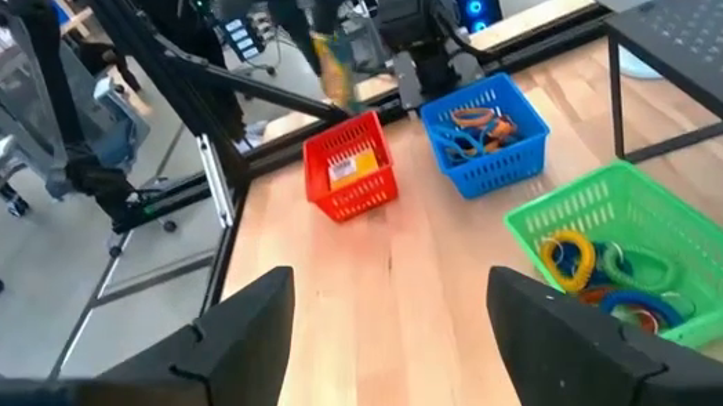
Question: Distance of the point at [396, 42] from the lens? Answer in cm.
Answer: Around 62.2 cm.

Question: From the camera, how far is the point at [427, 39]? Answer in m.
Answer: Its depth is about 0.615 m.

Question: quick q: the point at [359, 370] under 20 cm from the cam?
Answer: Nope

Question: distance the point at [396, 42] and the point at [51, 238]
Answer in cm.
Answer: About 365.1 cm apart.

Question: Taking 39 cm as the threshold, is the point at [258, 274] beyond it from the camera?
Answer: Yep

